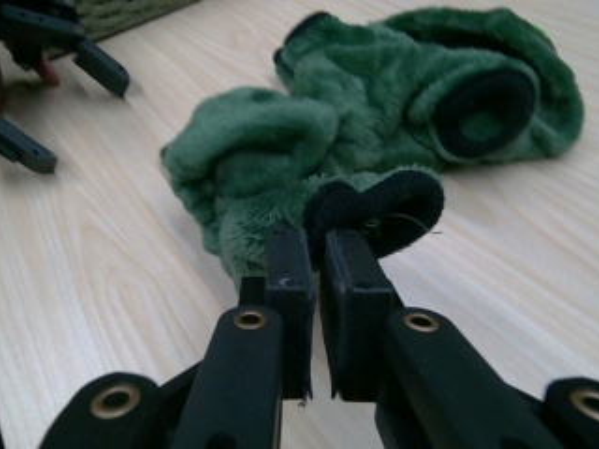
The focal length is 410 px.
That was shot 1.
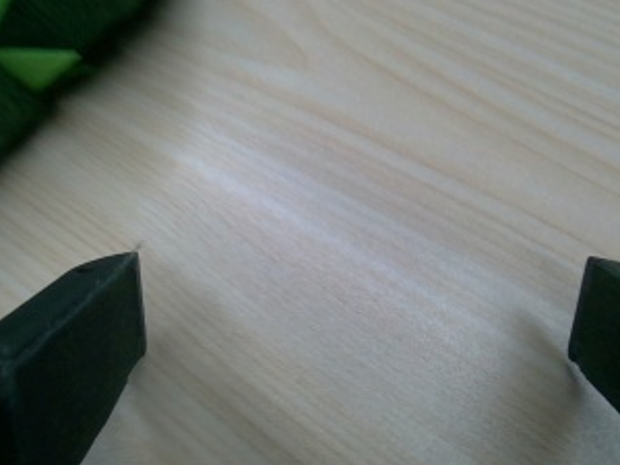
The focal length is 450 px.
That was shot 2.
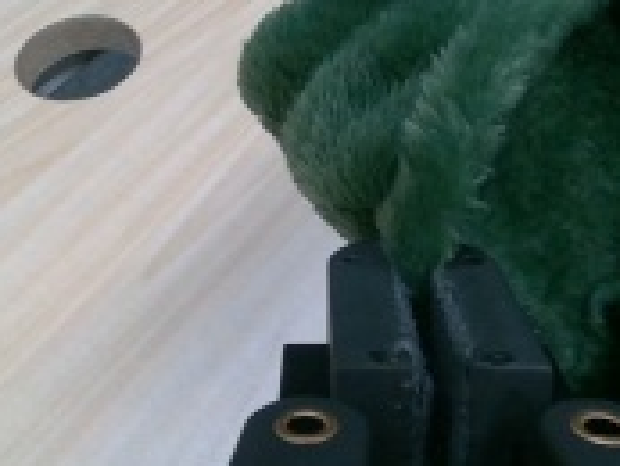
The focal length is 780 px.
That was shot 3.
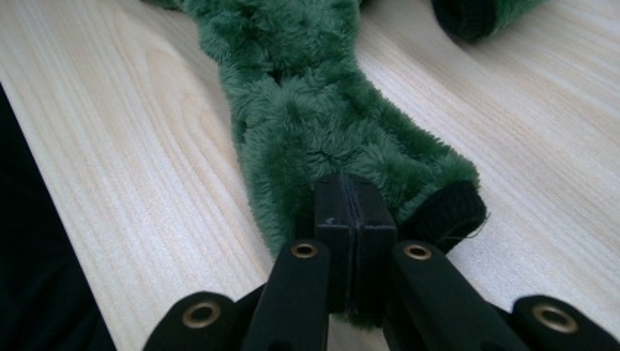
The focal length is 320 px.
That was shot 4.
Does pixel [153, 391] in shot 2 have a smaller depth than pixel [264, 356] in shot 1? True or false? false
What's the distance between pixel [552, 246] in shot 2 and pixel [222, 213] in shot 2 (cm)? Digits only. 8.4
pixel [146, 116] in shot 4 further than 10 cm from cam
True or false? true
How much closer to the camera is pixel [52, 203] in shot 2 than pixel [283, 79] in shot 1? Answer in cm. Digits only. 16.5
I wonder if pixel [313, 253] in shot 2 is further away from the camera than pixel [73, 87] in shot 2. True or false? false
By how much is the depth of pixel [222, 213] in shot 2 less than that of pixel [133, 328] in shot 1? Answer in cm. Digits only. 7.1
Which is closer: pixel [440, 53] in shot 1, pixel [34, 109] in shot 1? pixel [440, 53] in shot 1
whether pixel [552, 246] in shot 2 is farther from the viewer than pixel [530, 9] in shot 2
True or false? false
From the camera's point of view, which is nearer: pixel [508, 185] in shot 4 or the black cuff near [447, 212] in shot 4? black cuff near [447, 212] in shot 4
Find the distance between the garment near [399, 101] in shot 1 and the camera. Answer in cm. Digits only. 20.8
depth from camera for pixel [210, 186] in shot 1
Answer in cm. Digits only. 19.7
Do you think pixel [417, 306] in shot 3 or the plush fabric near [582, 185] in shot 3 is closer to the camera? pixel [417, 306] in shot 3
